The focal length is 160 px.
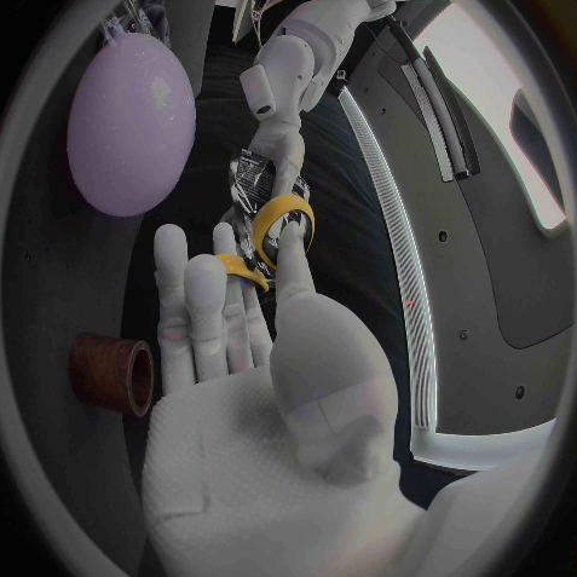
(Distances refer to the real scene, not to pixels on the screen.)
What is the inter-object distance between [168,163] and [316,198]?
0.98m

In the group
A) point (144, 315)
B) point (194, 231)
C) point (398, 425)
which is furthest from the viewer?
point (398, 425)

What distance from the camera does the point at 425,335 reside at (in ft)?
3.45

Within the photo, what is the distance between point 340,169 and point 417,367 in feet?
4.88

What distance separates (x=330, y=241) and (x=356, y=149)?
1.24 meters

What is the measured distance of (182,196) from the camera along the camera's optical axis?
1.993 feet

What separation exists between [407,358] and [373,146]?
1778mm

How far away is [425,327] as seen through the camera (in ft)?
3.48

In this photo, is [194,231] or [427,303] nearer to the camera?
[194,231]

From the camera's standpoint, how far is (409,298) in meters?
1.19

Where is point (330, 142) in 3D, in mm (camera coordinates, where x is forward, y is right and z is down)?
(1258, 399, -1088)

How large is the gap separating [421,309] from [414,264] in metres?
0.31

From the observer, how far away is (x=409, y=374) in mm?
1122

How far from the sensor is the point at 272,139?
18.3 centimetres

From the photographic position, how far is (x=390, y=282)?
121.2 centimetres

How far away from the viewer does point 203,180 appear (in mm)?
666

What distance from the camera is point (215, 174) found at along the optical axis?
69.9cm

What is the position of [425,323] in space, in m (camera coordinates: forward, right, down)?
(1.060, 1.126, 0.230)

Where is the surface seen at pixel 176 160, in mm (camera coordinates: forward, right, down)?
(129, -120, -111)

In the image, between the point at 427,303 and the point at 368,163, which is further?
the point at 368,163

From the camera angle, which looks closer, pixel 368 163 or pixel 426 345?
pixel 426 345

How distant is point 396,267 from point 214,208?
147.5cm

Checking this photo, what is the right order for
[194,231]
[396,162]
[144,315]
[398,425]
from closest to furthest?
[144,315], [194,231], [398,425], [396,162]
